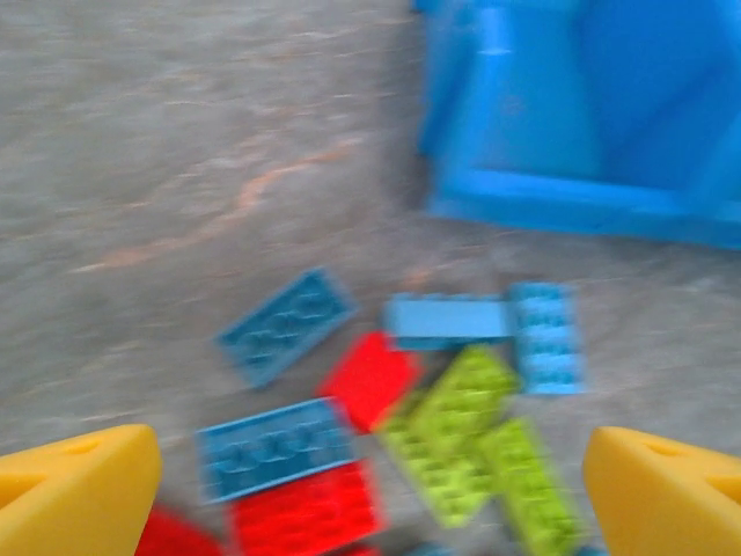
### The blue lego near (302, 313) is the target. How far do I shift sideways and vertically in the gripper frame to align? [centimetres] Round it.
3 centimetres to the left, 5 centimetres down

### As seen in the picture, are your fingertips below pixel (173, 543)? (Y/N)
N

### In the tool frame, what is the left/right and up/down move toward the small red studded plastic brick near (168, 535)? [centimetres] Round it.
8 centimetres to the left, 11 centimetres down

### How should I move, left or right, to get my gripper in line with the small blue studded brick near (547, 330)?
right

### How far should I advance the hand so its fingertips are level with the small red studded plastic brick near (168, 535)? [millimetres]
52 millimetres

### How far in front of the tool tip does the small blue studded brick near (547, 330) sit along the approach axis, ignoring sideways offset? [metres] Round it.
0.15 metres

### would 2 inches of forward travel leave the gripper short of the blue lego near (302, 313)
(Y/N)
Y

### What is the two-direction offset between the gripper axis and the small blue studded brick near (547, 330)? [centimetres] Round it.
10 centimetres to the right, 7 centimetres down

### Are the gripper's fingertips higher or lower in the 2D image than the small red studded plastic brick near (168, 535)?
higher

